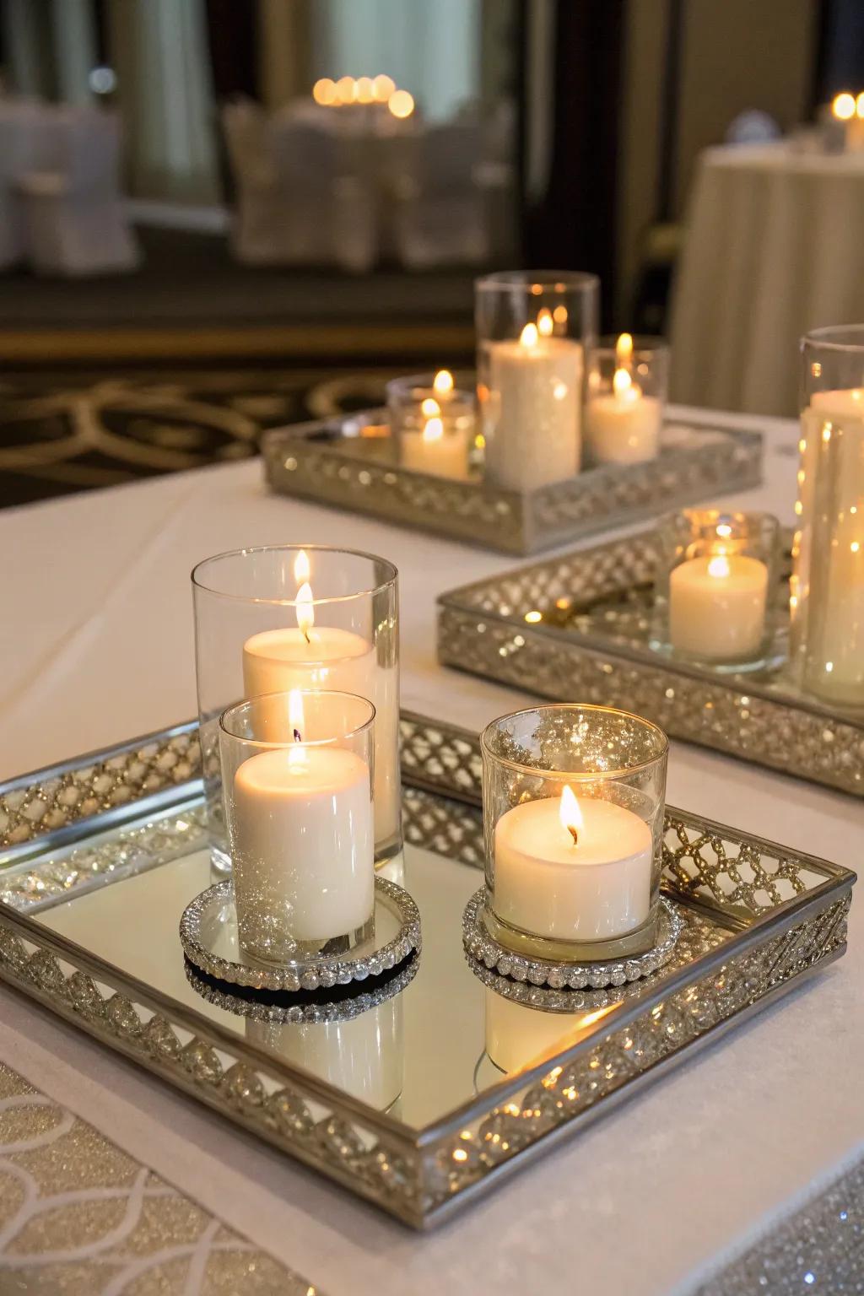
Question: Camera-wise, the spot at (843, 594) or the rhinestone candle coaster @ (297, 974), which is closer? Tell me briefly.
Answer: Should be the rhinestone candle coaster @ (297, 974).

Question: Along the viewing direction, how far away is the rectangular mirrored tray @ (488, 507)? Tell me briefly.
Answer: Approximately 1585 millimetres.

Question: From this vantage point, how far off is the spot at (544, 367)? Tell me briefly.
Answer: Its depth is about 1590 millimetres.

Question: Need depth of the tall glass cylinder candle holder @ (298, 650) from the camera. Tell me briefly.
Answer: I'd estimate 1031 millimetres.

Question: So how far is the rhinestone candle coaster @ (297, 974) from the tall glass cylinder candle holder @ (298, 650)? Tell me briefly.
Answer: Looks like 165 millimetres.

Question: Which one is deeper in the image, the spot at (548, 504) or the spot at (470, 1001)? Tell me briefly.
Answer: The spot at (548, 504) sits farther back.

